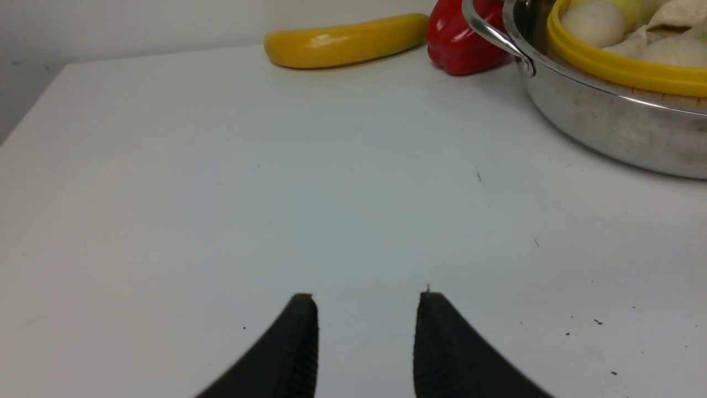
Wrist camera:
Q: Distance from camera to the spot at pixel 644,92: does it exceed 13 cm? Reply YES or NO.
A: YES.
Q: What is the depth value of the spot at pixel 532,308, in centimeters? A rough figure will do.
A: 27 cm, roughly.
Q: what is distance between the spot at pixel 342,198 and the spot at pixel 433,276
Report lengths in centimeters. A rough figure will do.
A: I'd say 9 cm.
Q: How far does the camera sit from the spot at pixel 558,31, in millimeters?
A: Somewhere near 344 mm.
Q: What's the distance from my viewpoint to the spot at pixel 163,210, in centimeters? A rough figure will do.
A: Looks like 35 cm.
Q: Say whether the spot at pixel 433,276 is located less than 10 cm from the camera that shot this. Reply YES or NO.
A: NO.
